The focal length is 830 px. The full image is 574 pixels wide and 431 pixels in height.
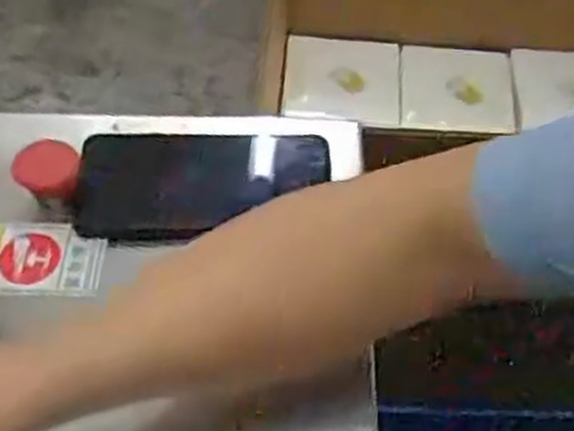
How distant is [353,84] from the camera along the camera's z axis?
83.5cm

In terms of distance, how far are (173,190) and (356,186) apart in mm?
183

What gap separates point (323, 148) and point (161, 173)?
10.8cm

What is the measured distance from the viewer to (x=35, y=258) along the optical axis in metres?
0.509

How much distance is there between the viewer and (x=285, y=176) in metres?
0.553

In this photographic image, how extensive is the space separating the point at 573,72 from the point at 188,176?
0.491 m

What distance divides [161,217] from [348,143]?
0.142m

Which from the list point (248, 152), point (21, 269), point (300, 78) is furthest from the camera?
point (300, 78)

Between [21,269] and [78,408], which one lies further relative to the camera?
[21,269]

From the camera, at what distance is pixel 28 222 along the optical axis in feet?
1.770

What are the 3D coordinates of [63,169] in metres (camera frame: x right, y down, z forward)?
(-0.139, -0.029, 0.530)

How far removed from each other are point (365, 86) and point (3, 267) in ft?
1.456

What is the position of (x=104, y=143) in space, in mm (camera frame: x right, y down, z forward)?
(-119, -47, 553)

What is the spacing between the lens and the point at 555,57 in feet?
2.841

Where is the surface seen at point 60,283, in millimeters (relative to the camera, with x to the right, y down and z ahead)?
(-132, 40, 500)

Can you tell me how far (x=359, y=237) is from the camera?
38.1 centimetres

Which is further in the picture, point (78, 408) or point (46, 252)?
point (46, 252)

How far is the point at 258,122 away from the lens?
0.566 metres

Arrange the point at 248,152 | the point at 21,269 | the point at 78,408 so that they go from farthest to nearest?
the point at 248,152, the point at 21,269, the point at 78,408

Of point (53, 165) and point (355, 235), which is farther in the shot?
point (53, 165)

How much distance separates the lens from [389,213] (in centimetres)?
38.0

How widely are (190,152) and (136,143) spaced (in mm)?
36

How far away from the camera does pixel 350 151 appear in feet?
1.930
